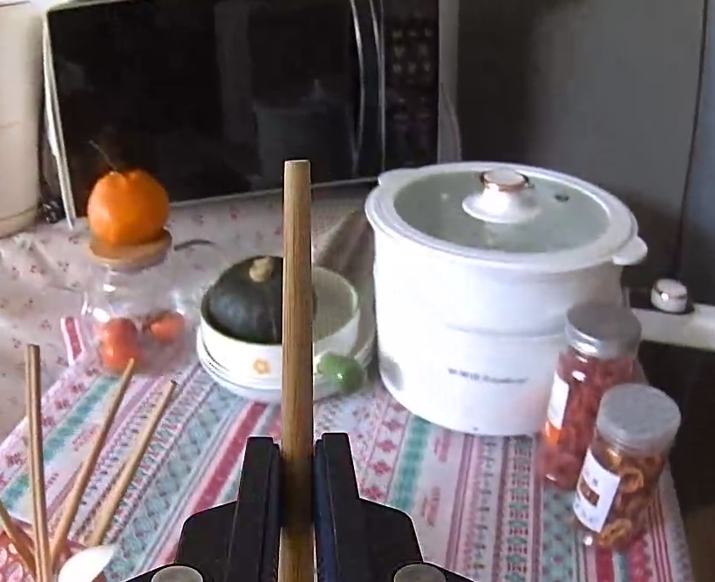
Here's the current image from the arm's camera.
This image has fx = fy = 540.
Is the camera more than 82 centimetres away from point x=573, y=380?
No.
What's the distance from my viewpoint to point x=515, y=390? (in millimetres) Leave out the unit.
517
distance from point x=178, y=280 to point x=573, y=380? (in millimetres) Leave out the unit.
400
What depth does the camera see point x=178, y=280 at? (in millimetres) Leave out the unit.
645
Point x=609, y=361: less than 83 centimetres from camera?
Yes.
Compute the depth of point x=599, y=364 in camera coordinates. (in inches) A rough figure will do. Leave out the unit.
17
